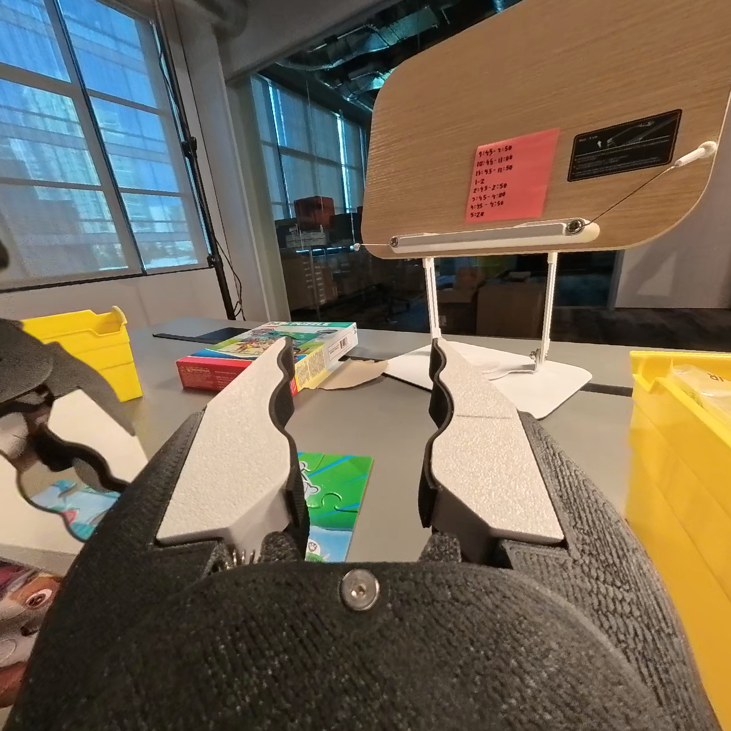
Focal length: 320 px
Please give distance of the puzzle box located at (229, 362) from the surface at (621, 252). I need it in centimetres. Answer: About 391.9 centimetres.
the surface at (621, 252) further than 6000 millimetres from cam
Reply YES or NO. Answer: NO.
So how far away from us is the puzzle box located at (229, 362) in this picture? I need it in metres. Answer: About 0.414 metres.
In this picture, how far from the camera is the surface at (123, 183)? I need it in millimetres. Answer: About 2744 millimetres.
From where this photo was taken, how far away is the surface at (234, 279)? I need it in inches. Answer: About 144.3 inches.
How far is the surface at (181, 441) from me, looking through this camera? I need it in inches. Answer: About 3.2 inches.
